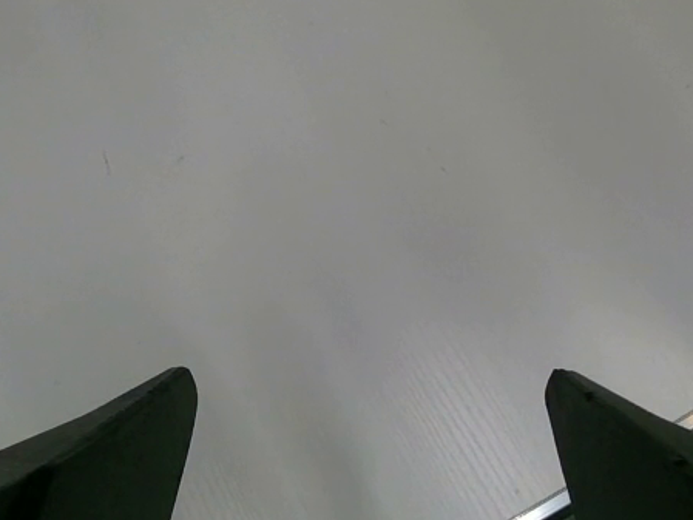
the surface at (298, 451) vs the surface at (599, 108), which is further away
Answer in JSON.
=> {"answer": "surface at (599, 108)"}
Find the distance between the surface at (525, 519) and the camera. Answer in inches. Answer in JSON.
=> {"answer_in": 13.4}
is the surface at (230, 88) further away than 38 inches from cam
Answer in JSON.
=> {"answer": false}
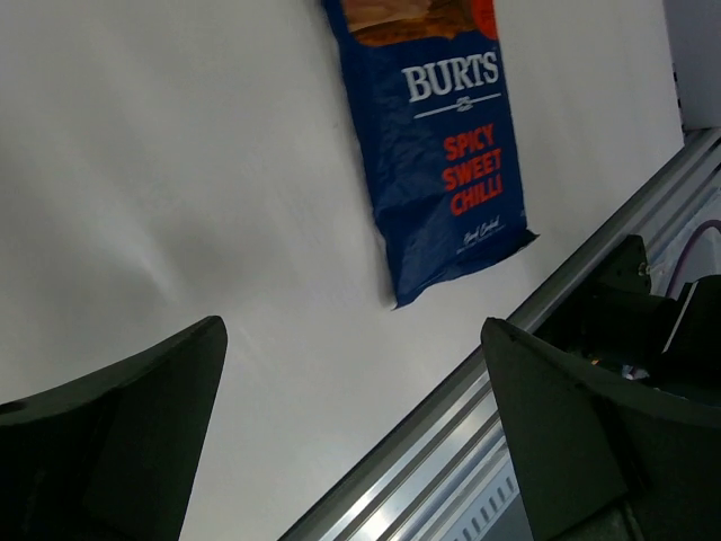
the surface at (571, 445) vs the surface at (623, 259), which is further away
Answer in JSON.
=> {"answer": "surface at (623, 259)"}
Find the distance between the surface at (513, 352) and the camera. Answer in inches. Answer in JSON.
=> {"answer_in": 4.9}
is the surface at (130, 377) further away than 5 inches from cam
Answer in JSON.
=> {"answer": false}
